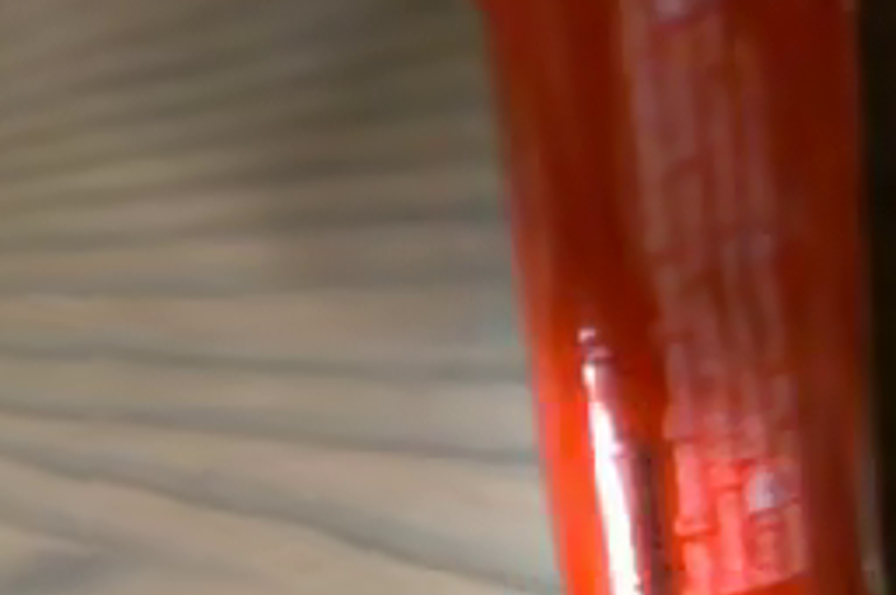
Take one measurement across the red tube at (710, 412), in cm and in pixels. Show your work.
Actual span ≈ 2.1 cm
Edges: (540, 422), (865, 404)
Span in the image = √((865 − 540)² + (422 − 404)²) = 325 px
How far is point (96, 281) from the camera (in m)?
0.136
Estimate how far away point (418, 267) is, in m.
0.104
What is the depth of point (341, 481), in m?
0.123
